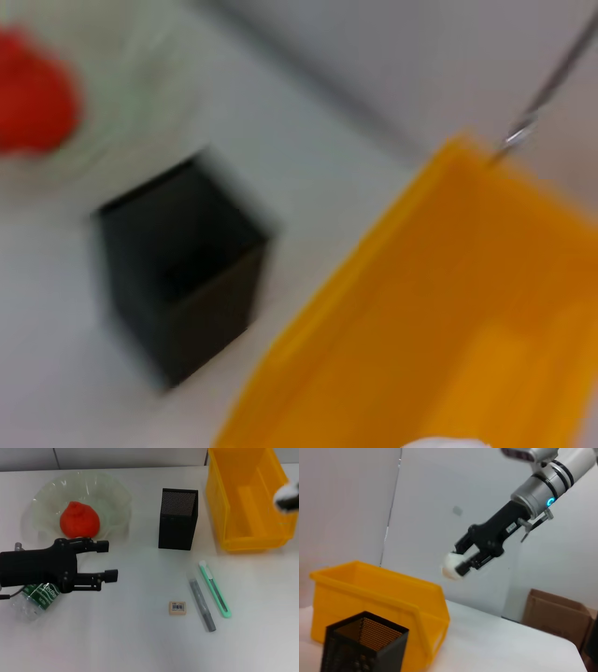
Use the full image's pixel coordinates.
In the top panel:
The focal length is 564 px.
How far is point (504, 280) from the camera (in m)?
0.438
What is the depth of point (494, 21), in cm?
42.0
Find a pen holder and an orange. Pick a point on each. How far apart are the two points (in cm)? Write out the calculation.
Pen holder: at (181, 280), depth ≈ 38.8 cm
Orange: at (32, 103), depth ≈ 40.4 cm
Difference in the image plane ≈ 16.5 cm
Depth difference = 40.4 − 38.8 = 1.6 cm
Distance = √(difference in the image plane² + depth difference²) = √(16.5² + 1.6²) = 16.6 cm
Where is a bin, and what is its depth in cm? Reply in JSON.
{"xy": [449, 317], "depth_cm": 42.2}
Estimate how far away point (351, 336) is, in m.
0.399
